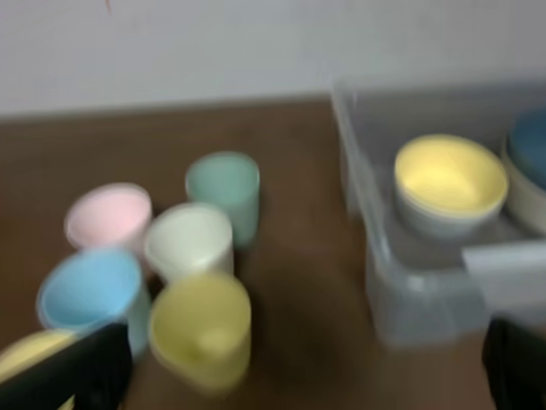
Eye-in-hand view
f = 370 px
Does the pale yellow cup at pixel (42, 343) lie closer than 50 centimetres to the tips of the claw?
yes
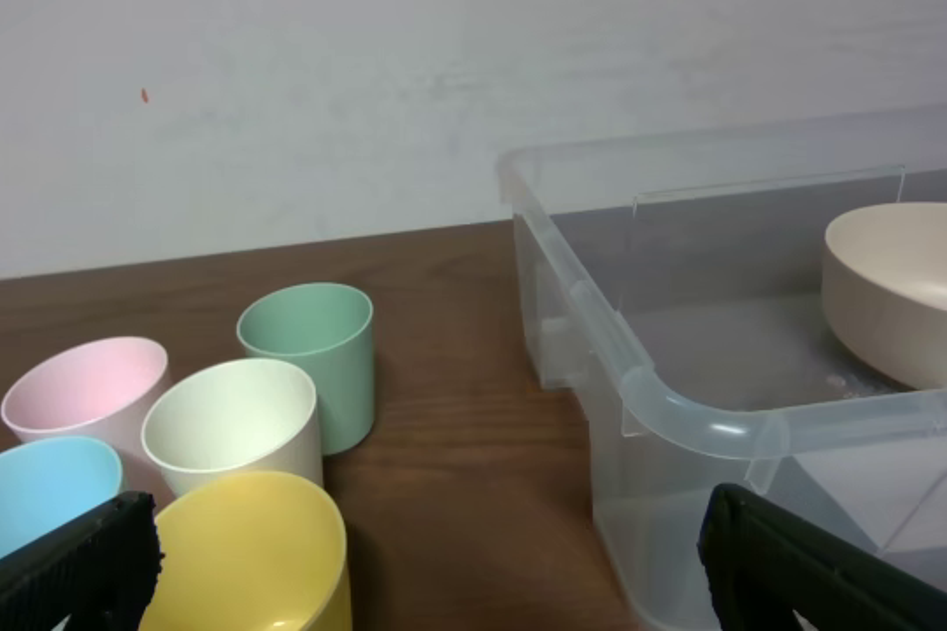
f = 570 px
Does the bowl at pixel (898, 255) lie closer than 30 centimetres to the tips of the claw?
no
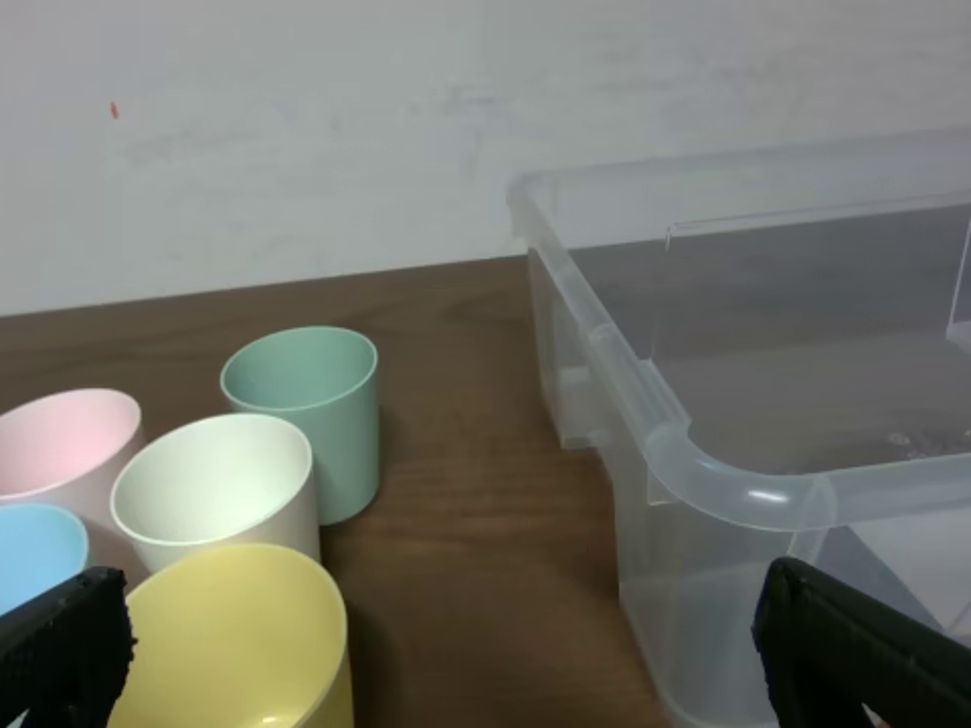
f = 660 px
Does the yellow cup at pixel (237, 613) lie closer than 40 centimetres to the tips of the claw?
yes
